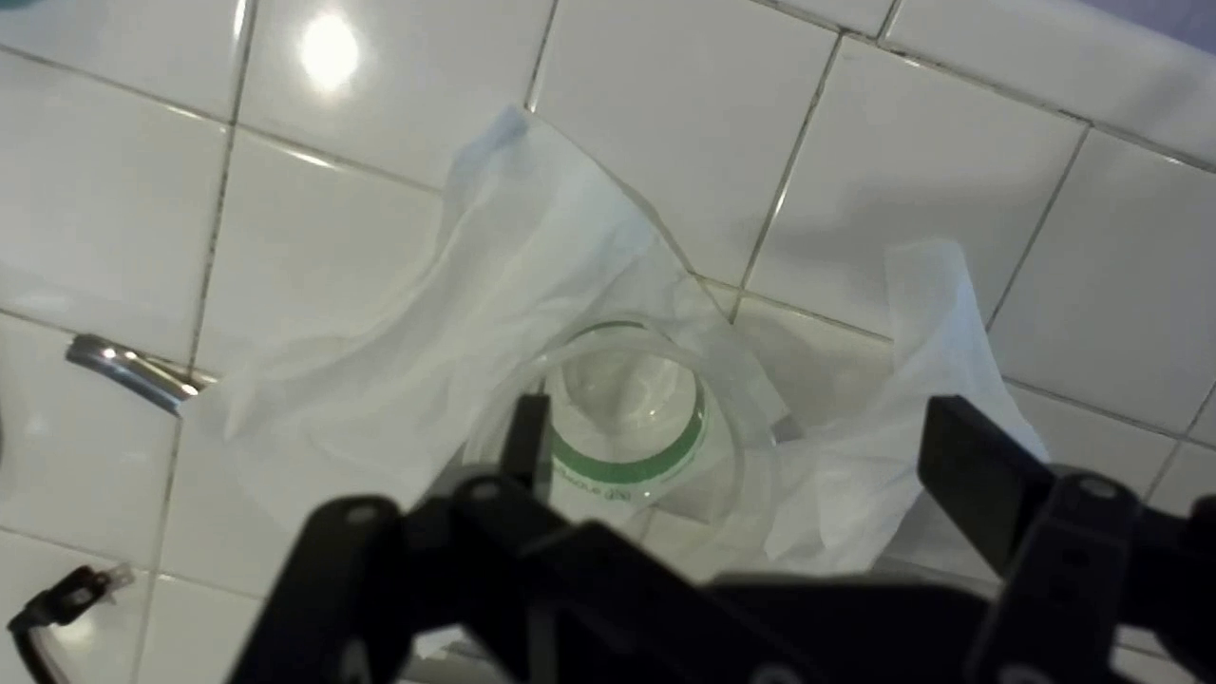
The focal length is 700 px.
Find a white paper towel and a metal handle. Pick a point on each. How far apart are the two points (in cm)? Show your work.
White paper towel: at (403, 356), depth ≈ 30.7 cm
Metal handle: at (132, 371), depth ≈ 31.2 cm
Offset across the image ≈ 12.3 cm
Depth offset = 31.2 − 30.7 = 0.5 cm
Straight-line distance = √(offset across the image² + depth offset²) = √(12.3² + 0.5²) = 12.3 cm
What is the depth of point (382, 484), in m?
0.30
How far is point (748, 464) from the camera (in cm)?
31.6
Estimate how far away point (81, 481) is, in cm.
33.4
